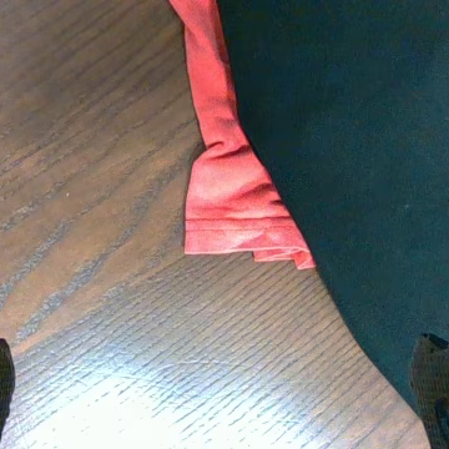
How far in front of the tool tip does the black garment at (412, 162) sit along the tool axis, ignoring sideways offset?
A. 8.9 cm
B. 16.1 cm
B.
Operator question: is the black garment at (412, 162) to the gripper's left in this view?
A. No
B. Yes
A.
